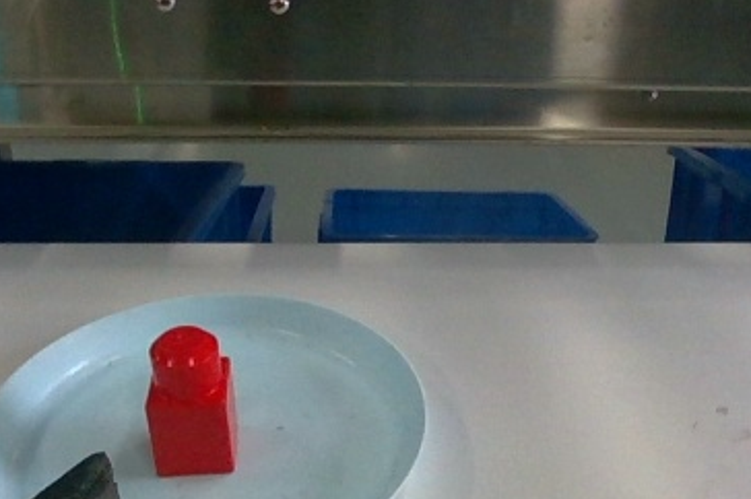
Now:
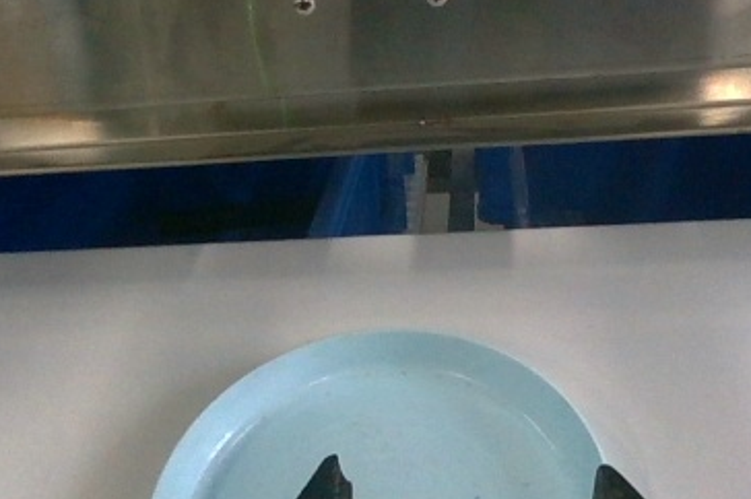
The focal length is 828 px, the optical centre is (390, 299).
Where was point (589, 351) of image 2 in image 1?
[403, 324]
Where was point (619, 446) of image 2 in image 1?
[436, 389]
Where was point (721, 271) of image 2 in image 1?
[517, 274]
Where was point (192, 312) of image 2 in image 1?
[34, 292]
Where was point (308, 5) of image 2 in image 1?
[168, 2]
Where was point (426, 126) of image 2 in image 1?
[266, 124]
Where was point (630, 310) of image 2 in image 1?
[440, 297]
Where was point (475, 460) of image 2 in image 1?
[296, 395]
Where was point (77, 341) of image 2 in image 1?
out of view
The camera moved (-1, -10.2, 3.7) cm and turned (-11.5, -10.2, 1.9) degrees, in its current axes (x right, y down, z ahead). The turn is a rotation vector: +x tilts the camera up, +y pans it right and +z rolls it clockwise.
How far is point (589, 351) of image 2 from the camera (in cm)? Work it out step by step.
Match in image 1: (403, 324)
Lens distortion: small
Without the rotation = (403, 324) rotated by (11.5, 10.2, -1.9) degrees = (552, 152)
Shift in y = 152 - 351 = -199 px
Pixels from centre = 152 - 299 = -147 px
Depth = (focal length × move down - pixels from centre × move ahead) / shift = (828 × (-10.2) - (-147) × 3.7) / (-199) = (-8445.6 - (-543.9)) / (-199) = -7901.7 / (-199) = 39.7 cm
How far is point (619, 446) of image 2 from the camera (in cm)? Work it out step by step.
Match in image 1: (436, 389)
Lens distortion: small
Without the rotation = (436, 389) rotated by (11.5, 10.2, -1.9) degrees = (588, 218)
Shift in y = 218 - 446 = -228 px
Pixels from centre = 218 - 299 = -81 px
Depth = (focal length × move down - pixels from centre × move ahead) / shift = (828 × (-10.2) - (-81) × 3.7) / (-228) = (-8445.6 - (-299.7)) / (-228) = -8145.9 / (-228) = 35.7 cm
